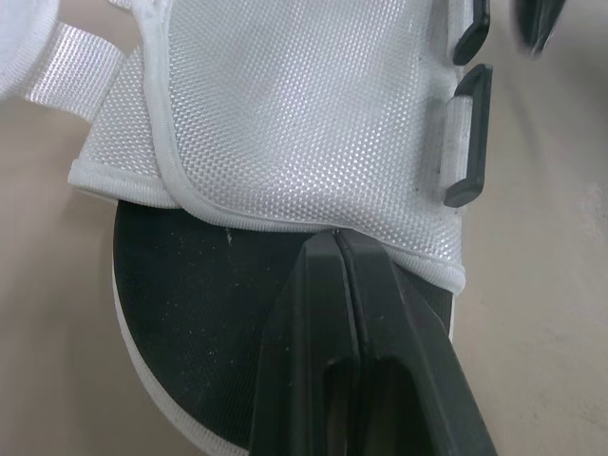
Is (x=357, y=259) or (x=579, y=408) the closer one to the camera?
(x=357, y=259)

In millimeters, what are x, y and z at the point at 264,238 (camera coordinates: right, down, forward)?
(-11, 3, 95)

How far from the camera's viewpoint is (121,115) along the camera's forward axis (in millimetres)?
99

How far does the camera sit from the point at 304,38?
4.56 inches

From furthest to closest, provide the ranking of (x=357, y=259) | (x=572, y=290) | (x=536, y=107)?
(x=536, y=107), (x=572, y=290), (x=357, y=259)

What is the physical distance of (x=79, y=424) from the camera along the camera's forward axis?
0.321 ft

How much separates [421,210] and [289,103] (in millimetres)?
47

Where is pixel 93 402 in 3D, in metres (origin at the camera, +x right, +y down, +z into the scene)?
(-0.058, 0.048, 0.101)

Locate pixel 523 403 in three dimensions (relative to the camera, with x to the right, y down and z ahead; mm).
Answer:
(60, 49, 102)

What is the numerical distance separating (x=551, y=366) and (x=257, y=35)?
0.132 meters

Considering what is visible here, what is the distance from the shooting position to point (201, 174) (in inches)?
3.67

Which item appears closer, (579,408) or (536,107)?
(579,408)

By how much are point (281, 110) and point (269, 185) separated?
25 millimetres

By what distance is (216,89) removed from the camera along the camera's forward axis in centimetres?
10.5

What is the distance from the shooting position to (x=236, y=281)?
0.091 meters

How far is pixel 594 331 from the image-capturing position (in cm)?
11.4

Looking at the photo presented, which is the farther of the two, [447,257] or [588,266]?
[588,266]

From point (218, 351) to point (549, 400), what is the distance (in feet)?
0.299

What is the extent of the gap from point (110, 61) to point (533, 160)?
16.1 centimetres

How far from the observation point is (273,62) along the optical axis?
11.2 centimetres

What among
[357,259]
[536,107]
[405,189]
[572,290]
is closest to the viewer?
[357,259]

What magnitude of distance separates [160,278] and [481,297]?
0.317 ft

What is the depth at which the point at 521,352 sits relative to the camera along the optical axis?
10.9cm
